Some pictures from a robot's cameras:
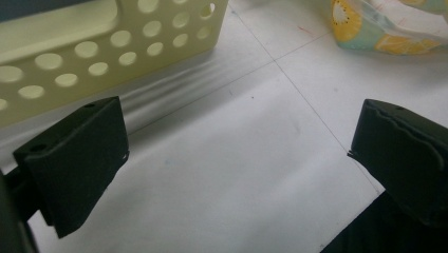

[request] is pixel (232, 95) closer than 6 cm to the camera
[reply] No.
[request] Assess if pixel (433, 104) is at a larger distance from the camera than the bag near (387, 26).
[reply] Yes.
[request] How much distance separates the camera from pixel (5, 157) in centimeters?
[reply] Approximately 11.4 cm.
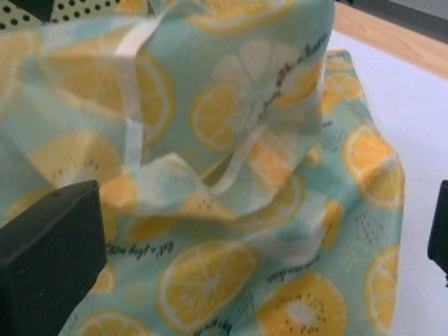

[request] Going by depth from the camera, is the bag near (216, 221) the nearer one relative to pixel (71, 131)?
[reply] No.
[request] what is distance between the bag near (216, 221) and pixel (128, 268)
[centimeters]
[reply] Approximately 4.9 cm.
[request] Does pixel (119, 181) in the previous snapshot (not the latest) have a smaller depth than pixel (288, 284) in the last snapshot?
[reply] Yes.
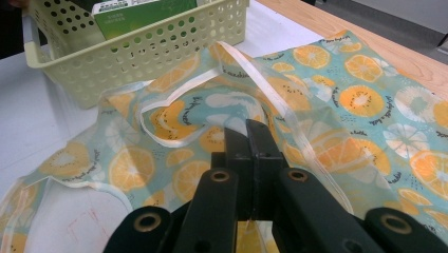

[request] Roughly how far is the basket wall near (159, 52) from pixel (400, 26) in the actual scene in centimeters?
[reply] Approximately 156.9 cm.
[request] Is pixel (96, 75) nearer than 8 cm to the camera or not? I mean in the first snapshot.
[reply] No.
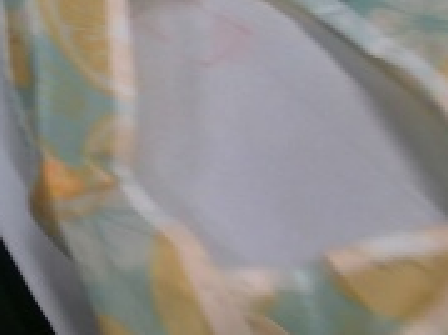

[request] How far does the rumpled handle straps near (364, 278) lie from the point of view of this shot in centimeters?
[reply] Approximately 13.9 cm.
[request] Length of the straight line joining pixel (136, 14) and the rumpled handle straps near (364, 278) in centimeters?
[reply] Approximately 14.1 cm.
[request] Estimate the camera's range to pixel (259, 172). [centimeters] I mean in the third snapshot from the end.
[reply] Approximately 17.0 cm.
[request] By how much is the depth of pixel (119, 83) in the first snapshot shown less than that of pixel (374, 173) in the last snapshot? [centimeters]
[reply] 3.8 cm.
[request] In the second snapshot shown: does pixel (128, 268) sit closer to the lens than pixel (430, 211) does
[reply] Yes.
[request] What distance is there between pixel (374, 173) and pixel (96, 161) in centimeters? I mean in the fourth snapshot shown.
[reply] Approximately 8.6 cm.
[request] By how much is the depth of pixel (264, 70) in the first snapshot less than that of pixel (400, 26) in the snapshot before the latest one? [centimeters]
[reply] 115.6 cm.
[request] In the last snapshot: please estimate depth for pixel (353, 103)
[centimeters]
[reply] Approximately 18.9 cm.
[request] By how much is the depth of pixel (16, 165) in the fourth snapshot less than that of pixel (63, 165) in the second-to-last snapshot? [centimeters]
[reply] 6.3 cm.
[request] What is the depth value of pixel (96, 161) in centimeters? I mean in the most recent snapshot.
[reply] Approximately 14.1 cm.
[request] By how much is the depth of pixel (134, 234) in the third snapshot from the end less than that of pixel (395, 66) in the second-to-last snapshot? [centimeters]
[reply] 16.4 cm.
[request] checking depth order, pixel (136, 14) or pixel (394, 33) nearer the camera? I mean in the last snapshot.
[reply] Pixel (394, 33).
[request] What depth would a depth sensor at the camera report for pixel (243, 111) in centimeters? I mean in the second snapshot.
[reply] Approximately 16.0 cm.
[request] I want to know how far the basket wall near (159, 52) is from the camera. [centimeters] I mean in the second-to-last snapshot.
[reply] Approximately 30.9 cm.
